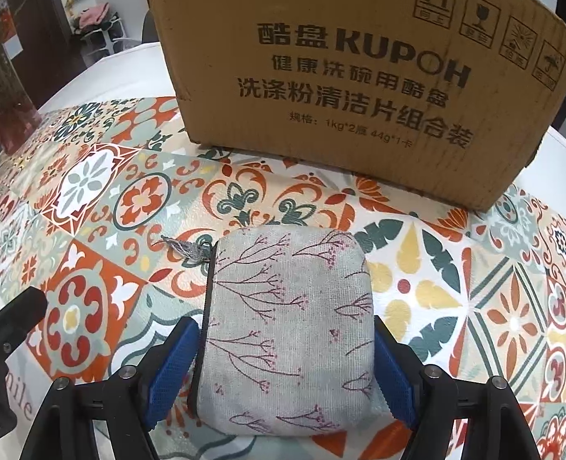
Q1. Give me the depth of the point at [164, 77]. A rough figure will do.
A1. 30 cm.

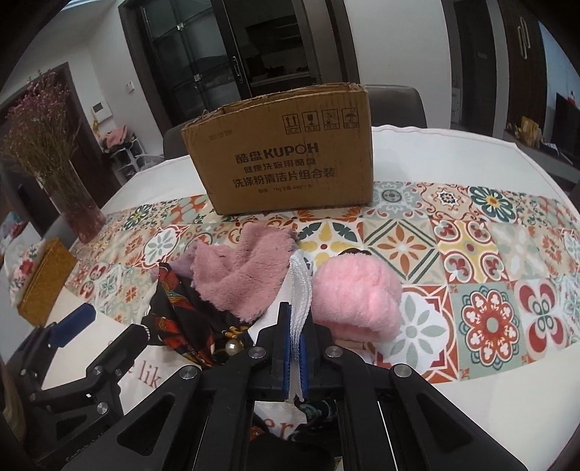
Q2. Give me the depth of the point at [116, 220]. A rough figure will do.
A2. 48 cm.

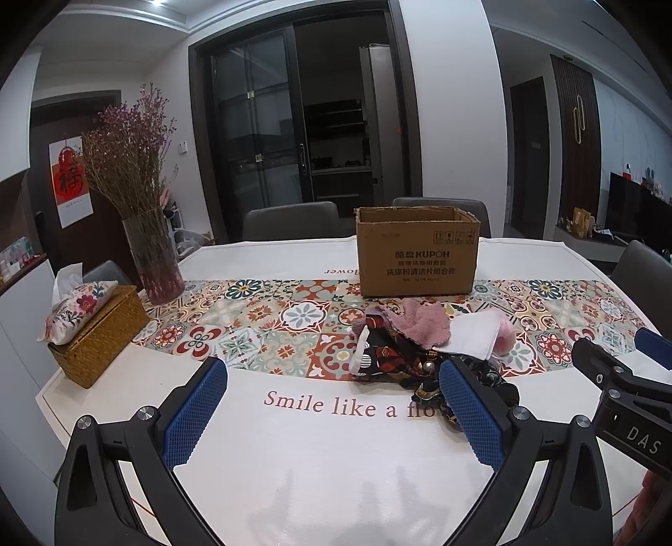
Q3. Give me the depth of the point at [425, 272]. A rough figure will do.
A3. 46 cm.

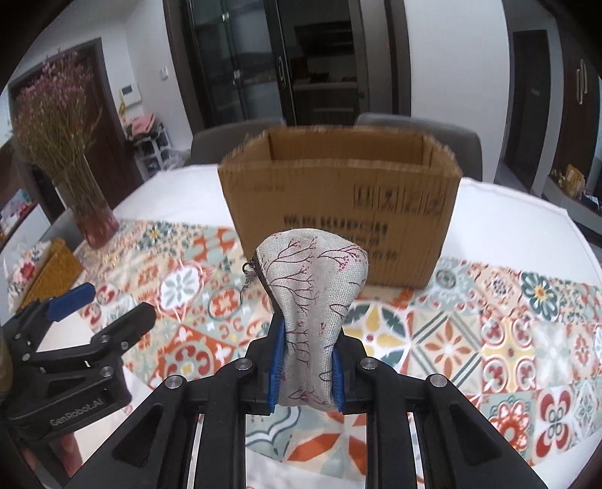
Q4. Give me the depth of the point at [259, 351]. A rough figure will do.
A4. 9 cm.

